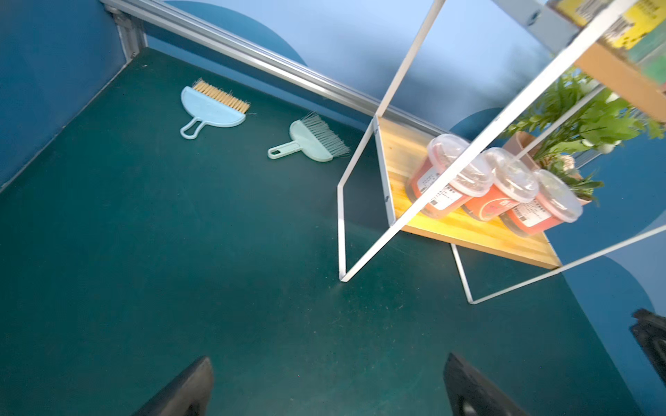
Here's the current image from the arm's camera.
The distance from the camera to the point at (90, 187) is 12.0 inches.
The scene depth at the point at (411, 195) is 10.6 inches.
The point at (157, 176) and the point at (551, 297) differ in depth, and the closer of them is the point at (157, 176).
